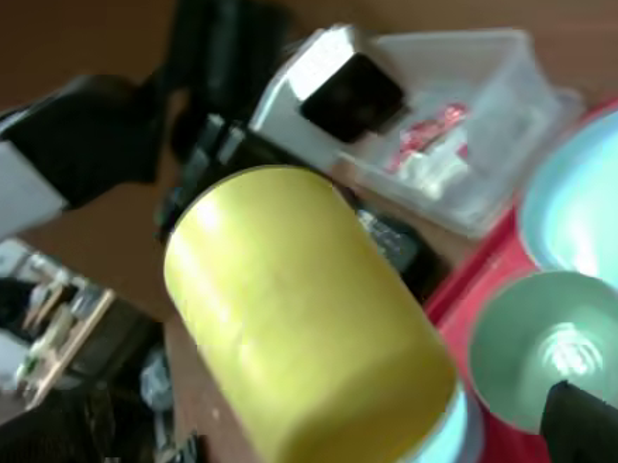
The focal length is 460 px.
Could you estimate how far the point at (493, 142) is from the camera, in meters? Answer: 0.438 m
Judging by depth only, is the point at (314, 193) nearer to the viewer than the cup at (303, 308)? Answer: nope
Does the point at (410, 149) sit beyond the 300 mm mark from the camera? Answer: yep
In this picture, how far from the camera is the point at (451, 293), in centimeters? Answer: 44.4 cm
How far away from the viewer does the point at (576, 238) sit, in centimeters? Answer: 37.9 cm
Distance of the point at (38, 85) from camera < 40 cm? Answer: nope
